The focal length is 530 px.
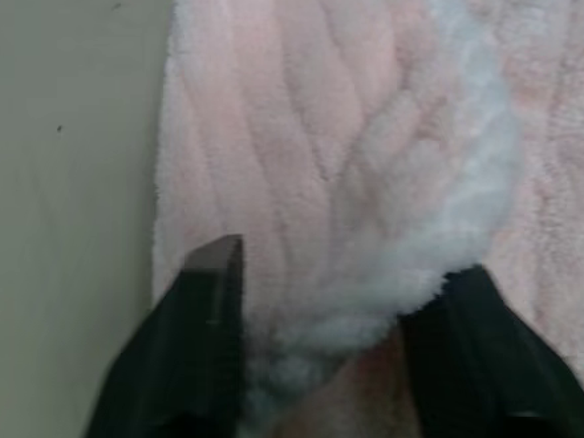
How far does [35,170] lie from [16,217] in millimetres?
14

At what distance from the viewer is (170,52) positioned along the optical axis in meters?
0.129

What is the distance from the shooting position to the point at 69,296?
0.130 meters

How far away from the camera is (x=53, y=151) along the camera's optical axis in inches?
5.66

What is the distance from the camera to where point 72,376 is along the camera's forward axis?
0.123 m

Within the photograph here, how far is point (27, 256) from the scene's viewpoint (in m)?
0.139

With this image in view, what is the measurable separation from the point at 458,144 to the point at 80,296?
9.6 cm

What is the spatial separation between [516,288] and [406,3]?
58 mm

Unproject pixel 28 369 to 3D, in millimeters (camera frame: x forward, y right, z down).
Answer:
(129, -66, 38)

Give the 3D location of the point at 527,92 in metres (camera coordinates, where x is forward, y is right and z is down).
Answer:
(0.097, 0.043, -0.023)

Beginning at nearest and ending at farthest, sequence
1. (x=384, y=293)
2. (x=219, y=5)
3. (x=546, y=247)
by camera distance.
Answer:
(x=384, y=293) < (x=546, y=247) < (x=219, y=5)

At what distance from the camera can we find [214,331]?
6.9 cm

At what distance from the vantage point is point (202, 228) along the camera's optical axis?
0.381ft

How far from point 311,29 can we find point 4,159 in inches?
3.97

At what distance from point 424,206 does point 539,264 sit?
3.0 cm

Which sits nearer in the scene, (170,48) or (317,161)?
(317,161)

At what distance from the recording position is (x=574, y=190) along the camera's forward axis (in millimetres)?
93

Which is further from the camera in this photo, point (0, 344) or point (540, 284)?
point (0, 344)

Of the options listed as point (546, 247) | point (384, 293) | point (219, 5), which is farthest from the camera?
point (219, 5)

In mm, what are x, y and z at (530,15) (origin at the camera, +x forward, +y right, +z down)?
(102, 46, -40)

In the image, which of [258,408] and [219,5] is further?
[219,5]

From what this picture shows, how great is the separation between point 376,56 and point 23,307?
4.27 inches

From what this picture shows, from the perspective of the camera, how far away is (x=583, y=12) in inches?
4.00
